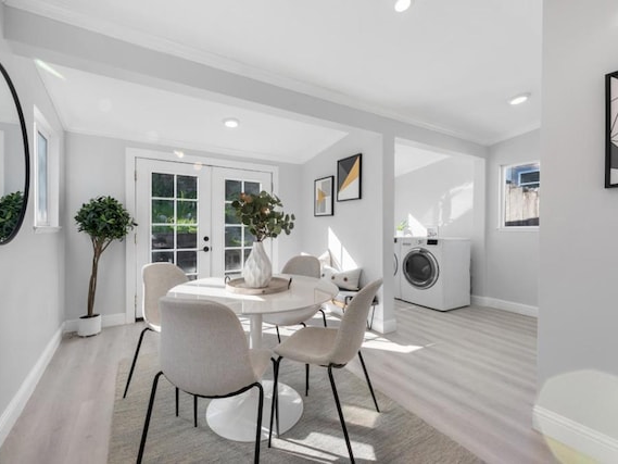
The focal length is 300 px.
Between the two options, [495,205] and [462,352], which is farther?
[495,205]

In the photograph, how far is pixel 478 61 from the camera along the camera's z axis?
2.45 m

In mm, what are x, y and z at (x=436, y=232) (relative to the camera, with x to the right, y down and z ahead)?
(2000, -1, 4826)

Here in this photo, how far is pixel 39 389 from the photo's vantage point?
1.97 metres

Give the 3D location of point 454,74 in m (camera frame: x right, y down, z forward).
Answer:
(1.24, -1.35, 2.61)

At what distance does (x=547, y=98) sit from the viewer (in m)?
1.69

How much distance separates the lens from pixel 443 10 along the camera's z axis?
6.21 feet

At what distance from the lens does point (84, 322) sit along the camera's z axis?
2.90 m

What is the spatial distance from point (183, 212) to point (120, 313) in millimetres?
1348

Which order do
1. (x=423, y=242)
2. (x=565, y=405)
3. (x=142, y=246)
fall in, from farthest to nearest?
(x=423, y=242), (x=142, y=246), (x=565, y=405)

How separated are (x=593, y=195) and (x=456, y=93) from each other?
5.89 ft

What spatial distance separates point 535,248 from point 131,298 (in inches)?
194

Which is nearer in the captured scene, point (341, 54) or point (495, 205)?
point (341, 54)

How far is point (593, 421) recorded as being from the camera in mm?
1536

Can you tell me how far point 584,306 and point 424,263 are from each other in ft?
8.81

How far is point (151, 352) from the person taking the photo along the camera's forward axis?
2617 millimetres

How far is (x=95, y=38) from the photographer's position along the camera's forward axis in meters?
1.76

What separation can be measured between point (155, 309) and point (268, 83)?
6.32ft

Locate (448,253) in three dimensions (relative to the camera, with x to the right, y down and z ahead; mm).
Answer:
(1837, 288, 4059)

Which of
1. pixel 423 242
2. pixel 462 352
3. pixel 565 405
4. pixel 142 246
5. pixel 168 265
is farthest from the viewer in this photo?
pixel 423 242

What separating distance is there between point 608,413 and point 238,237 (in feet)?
12.0

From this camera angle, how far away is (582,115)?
1583mm

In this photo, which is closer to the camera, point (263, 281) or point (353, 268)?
point (263, 281)
